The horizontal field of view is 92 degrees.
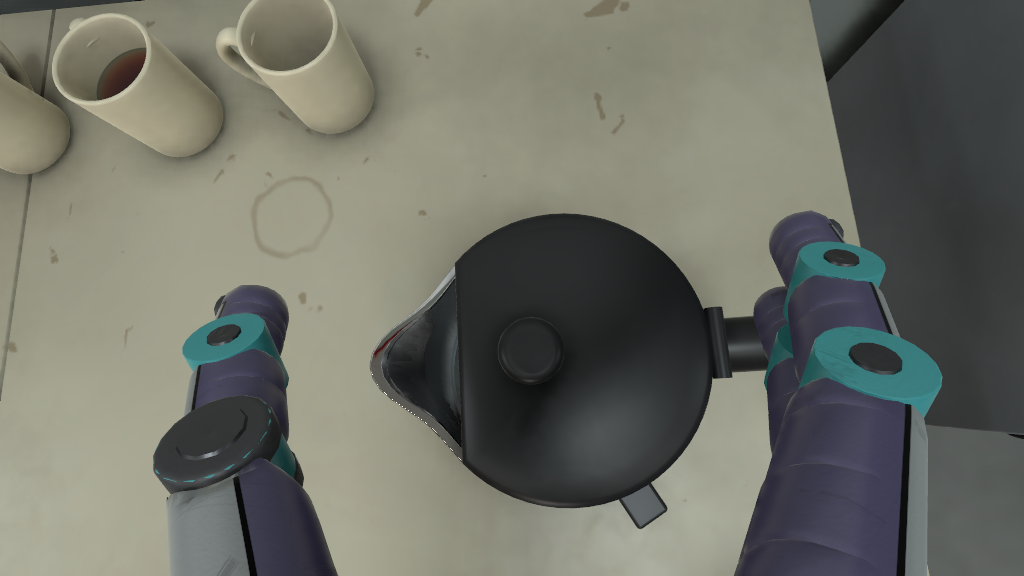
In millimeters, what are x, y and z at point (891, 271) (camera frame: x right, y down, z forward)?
(444, -19, 580)

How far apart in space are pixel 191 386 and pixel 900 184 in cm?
69.3

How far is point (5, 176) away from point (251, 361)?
1.945 ft

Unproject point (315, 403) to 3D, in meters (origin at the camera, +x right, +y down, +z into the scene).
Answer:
(-0.165, 0.097, 0.417)

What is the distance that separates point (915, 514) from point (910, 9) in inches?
27.01

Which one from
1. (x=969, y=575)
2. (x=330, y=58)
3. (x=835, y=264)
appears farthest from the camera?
(x=969, y=575)

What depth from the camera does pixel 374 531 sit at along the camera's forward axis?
39.4cm

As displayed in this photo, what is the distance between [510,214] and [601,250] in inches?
9.70

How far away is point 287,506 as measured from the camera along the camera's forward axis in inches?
2.66

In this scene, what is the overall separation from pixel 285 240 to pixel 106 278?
167mm

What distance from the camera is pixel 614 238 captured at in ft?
0.669

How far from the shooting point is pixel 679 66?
0.459 meters

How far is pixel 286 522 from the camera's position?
65mm

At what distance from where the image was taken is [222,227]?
453 millimetres

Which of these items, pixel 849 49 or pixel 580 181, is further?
pixel 849 49

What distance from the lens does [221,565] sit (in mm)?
59

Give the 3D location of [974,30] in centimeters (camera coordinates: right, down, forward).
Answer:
(42.3, -23.6, 45.4)

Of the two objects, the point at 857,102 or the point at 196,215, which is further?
the point at 857,102

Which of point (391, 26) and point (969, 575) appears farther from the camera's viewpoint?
point (969, 575)

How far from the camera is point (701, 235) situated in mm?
426

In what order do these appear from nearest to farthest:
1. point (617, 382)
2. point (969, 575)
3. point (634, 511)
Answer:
point (617, 382)
point (634, 511)
point (969, 575)

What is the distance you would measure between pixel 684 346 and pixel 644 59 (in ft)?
1.190

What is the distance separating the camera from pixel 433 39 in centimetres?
47.9
